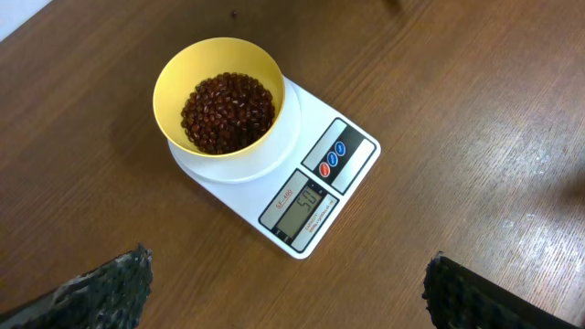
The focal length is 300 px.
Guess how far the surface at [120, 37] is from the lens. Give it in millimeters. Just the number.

391

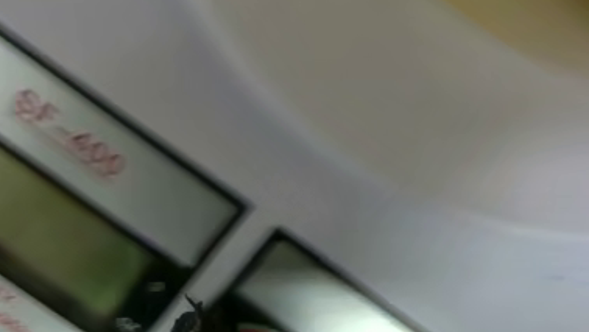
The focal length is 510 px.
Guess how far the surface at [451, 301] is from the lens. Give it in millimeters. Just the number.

97

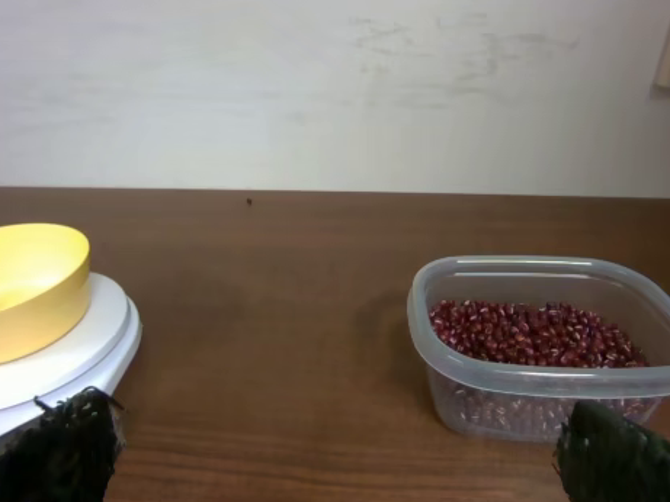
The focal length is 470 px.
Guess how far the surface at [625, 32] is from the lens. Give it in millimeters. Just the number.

510

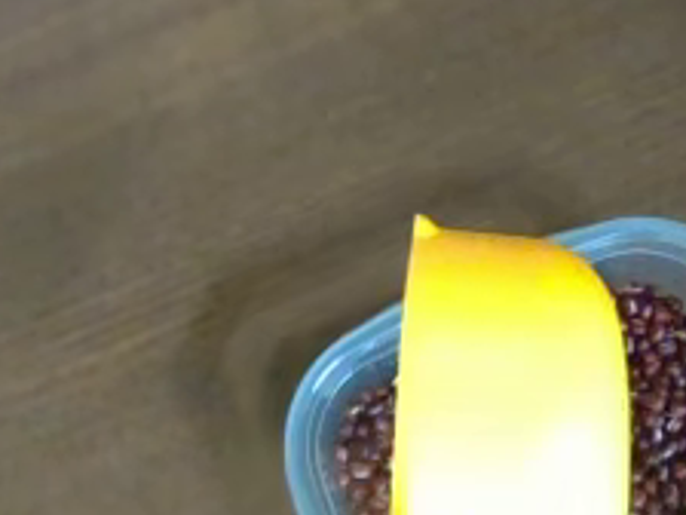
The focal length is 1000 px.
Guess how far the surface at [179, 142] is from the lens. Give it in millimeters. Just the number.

433

